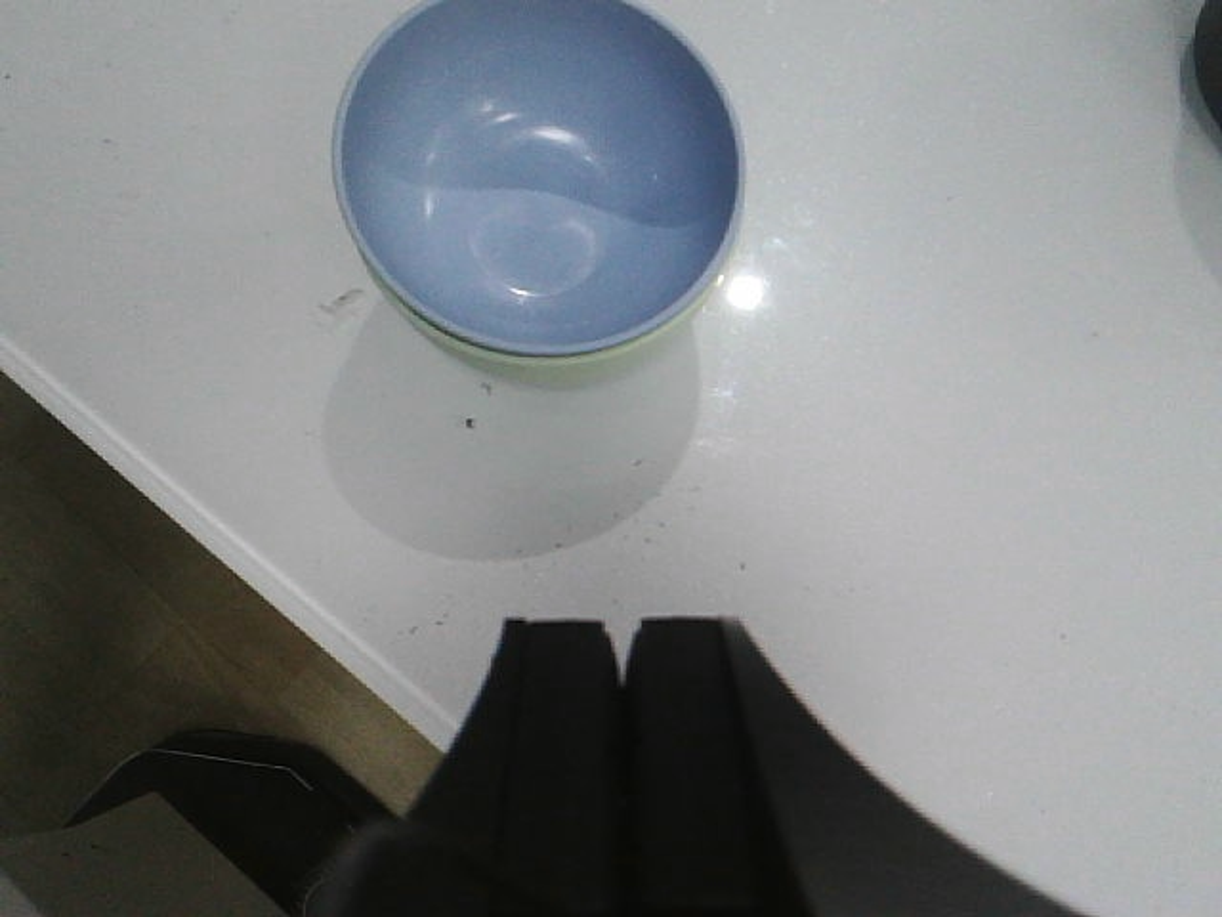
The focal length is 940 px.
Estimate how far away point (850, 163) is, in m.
0.40
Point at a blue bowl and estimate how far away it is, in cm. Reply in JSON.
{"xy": [541, 161], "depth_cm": 36.6}
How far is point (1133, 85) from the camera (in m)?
0.42
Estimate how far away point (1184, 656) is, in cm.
32.0
